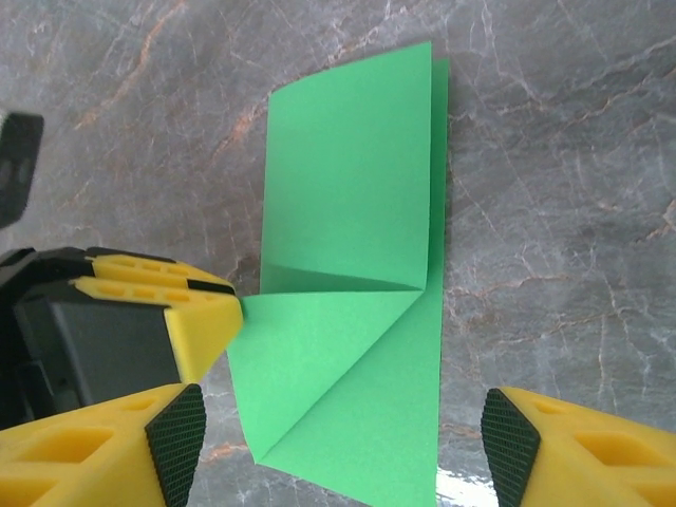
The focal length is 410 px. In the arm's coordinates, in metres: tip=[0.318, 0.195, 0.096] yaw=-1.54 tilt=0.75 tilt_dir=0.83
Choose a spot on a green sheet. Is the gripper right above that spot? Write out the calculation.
Green sheet: pixel (334, 353)
Going straight down, the gripper lands at: (457, 347)
Offset right in the image ≈ -0.048 m
Offset up in the image ≈ -0.006 m
Image right, in the arm's axes = (cos(yaw), sin(yaw)) = (cos(-1.54), sin(-1.54)) = (0.031, -1.000)
Image up, in the arm's axes = (-sin(yaw), cos(yaw)) = (1.000, 0.031)
Move = offset right × image right + offset up × image up = -0.048 × (0.031, -1.000) + (-0.006) × (1.000, 0.031) = (-0.007, 0.048) m
New position = tip + move = (0.318, 0.195) + (-0.007, 0.048) = (0.311, 0.243) m
Distance to move = √((-0.007)² + 0.048²) = 0.049 m
Lined up (within 0.02 m)? 0.049 ≥ 0.02, so no
